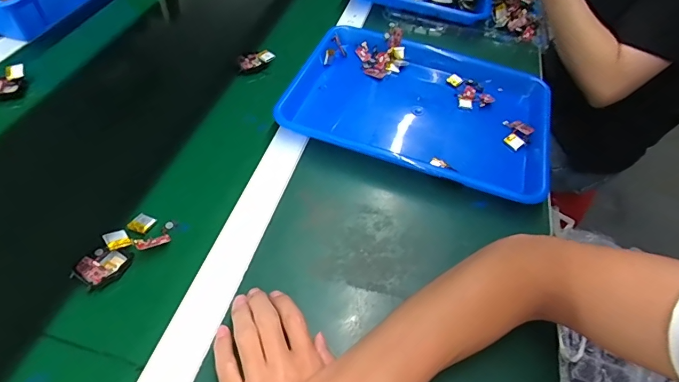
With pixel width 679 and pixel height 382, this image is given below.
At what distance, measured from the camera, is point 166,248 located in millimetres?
401

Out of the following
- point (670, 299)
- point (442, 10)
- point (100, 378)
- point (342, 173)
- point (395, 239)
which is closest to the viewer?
point (670, 299)

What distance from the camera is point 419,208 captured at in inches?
18.14

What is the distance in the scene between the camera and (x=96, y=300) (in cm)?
36.8

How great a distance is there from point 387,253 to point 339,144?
149mm

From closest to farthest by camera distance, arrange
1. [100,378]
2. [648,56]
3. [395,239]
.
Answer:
[100,378] → [395,239] → [648,56]

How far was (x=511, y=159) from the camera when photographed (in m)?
0.528

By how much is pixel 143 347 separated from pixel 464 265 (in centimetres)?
27.9

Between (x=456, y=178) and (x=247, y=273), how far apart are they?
0.811ft

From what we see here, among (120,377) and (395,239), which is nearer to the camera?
(120,377)

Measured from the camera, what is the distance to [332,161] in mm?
487

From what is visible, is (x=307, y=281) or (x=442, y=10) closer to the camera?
(x=307, y=281)

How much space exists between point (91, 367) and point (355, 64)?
488 mm

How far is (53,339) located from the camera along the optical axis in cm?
34.6

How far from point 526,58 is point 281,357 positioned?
626 millimetres

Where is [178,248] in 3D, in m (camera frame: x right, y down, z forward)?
(-0.158, 0.057, 0.404)

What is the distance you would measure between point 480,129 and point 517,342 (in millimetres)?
296

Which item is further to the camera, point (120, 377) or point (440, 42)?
point (440, 42)

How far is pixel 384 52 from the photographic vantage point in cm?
61.9

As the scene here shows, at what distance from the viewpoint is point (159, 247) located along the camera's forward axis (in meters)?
0.399

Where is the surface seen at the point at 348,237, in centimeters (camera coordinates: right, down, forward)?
(1.0, 4.8, 42.7)

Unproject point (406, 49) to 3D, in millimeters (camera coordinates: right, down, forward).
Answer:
(101, -212, 620)

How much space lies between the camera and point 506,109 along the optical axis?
58.3 cm
